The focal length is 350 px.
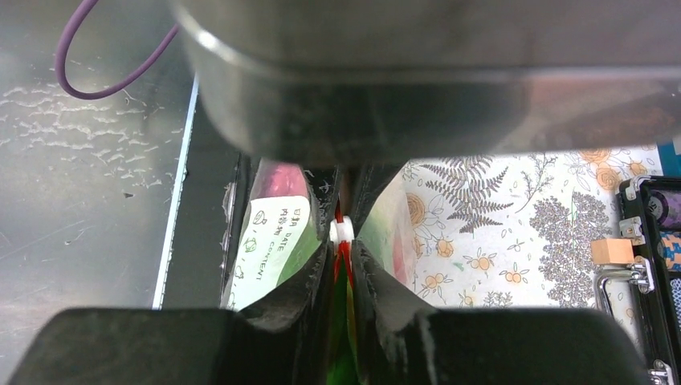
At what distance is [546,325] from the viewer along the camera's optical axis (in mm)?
32

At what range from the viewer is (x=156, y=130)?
400 mm

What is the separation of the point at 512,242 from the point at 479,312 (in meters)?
0.383

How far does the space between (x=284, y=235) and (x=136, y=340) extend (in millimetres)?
165

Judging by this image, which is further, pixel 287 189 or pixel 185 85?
pixel 185 85

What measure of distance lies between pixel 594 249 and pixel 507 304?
0.114m

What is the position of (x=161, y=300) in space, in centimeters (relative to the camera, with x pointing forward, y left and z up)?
(35.2, 18.7, -10.6)

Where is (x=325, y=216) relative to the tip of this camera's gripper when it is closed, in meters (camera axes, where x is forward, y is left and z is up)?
(-0.012, 0.006, 0.010)

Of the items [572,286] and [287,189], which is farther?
[572,286]

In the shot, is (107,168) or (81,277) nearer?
(81,277)

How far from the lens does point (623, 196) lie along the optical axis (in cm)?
36.8

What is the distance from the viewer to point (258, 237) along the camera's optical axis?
0.209 m

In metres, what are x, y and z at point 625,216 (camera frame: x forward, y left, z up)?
(0.364, -0.299, -0.022)

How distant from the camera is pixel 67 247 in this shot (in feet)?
1.194

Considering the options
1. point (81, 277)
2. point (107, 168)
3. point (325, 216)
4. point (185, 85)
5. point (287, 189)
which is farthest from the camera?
point (185, 85)

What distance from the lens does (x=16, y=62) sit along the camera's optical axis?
422 millimetres

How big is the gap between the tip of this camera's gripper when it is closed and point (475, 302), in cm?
26.5

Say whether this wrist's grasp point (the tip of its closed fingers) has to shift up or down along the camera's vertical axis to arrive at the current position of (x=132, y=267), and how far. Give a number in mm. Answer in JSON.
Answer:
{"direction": "down", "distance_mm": 56}

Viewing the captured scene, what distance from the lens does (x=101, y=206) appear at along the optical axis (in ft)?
1.233

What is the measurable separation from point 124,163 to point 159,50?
144mm

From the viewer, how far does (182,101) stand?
411 mm

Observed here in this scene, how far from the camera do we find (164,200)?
1.242 feet

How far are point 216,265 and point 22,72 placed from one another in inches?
13.64

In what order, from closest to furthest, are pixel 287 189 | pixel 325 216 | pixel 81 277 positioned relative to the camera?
pixel 325 216
pixel 287 189
pixel 81 277

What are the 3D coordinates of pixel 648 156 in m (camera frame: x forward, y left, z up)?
(0.403, -0.357, 0.047)

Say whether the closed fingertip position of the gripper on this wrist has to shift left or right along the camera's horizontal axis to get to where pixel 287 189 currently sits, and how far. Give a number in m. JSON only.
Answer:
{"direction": "left", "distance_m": 0.034}

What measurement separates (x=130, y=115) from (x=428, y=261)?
38.0 centimetres
